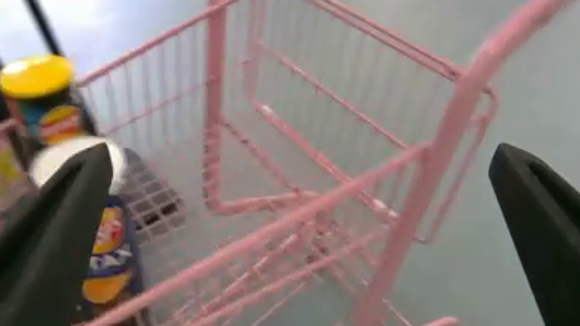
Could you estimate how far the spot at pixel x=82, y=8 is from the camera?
The depth is 2.117 meters.
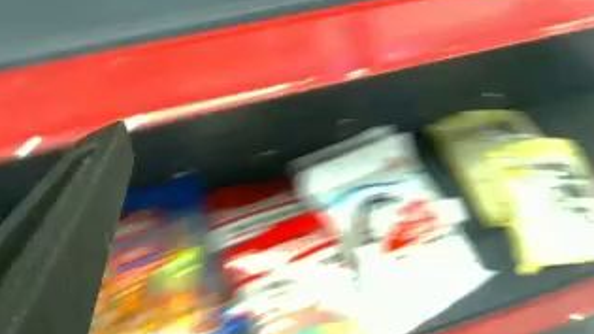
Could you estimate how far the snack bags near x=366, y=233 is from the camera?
The depth is 0.680 meters.
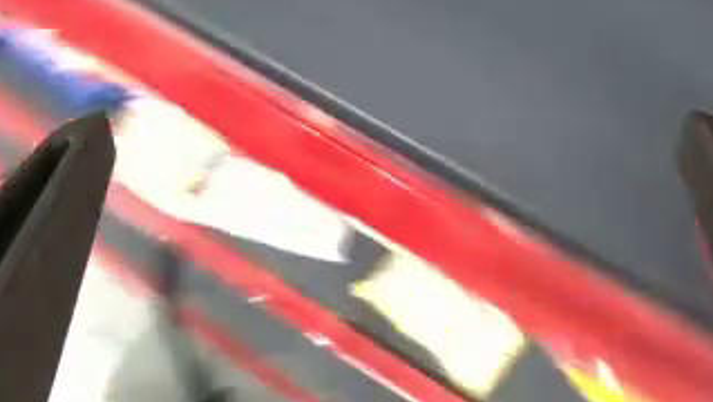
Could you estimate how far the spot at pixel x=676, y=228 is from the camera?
The depth is 0.272 meters.
